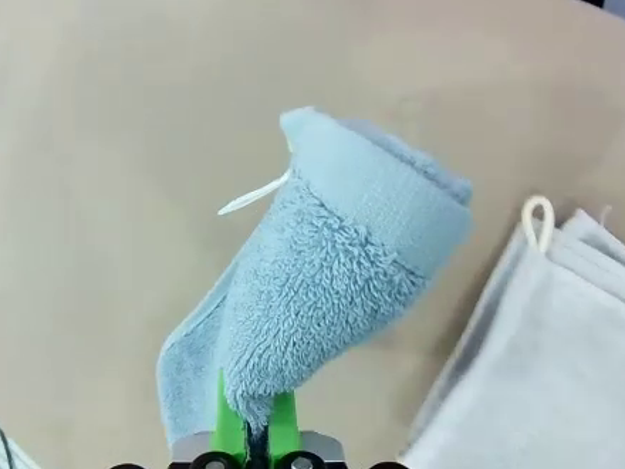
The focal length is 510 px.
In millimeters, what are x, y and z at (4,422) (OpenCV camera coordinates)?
(-346, 214, 485)

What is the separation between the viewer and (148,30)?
0.435 metres

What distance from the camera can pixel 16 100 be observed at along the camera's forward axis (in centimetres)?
49.6

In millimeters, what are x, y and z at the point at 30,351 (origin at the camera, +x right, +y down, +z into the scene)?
(-291, 121, 470)

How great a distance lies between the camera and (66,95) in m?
0.466

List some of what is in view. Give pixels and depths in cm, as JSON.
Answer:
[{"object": "cream towel", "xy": [577, 388], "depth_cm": 28.0}]

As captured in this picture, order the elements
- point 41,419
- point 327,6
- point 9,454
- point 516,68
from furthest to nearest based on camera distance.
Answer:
point 9,454
point 41,419
point 327,6
point 516,68

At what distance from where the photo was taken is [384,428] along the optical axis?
0.350m

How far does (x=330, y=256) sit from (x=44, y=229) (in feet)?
1.405

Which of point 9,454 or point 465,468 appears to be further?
point 9,454

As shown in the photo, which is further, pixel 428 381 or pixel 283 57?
pixel 283 57

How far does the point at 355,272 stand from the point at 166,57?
36.3 cm

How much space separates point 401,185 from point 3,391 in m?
0.546

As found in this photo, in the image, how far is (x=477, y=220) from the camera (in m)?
0.338

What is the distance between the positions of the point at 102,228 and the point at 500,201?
0.334m

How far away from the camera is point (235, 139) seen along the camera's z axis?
0.398 meters

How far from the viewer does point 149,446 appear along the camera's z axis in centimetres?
41.5

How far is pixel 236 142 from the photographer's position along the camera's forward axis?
0.398 metres
